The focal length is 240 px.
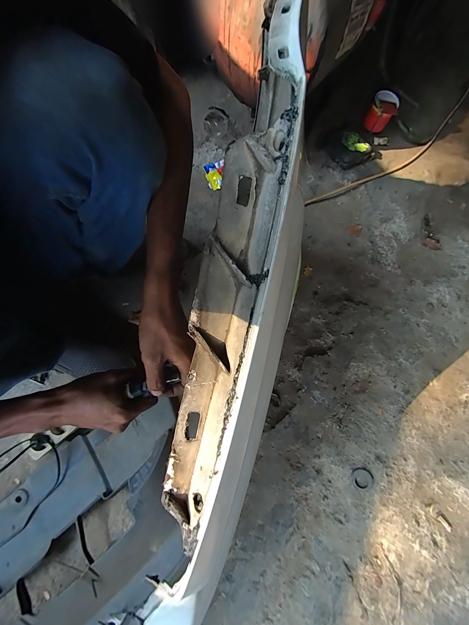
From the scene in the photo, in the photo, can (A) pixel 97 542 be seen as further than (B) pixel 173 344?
Yes

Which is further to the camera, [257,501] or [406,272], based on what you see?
[406,272]

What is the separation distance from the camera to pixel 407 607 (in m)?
0.46

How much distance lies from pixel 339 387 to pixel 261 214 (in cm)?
53.4

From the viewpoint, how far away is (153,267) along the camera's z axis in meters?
0.28

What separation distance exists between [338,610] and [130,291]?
2.595ft

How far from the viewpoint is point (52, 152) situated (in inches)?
7.18

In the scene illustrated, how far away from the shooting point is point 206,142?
716 millimetres

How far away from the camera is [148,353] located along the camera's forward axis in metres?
0.29

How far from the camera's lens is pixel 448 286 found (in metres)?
0.64

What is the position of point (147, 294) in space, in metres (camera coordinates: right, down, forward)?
(-0.103, -0.022, 0.282)

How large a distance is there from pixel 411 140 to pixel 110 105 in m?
0.94

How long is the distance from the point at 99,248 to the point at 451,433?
814 millimetres

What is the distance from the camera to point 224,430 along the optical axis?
0.13m

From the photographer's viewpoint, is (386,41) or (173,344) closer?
(173,344)

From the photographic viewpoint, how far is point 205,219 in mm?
693

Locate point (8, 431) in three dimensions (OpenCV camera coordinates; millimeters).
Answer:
(-286, 150, 301)

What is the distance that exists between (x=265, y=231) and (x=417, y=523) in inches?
27.69

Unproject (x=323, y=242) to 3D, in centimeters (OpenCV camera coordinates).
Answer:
(25.3, -19.8, 67.9)

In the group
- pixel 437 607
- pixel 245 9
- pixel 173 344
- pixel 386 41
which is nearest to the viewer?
pixel 173 344

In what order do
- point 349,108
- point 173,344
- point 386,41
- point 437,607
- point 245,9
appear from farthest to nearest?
point 386,41, point 349,108, point 437,607, point 245,9, point 173,344

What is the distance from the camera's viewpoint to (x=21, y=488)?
1.610 feet

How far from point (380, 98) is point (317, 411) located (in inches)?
35.19
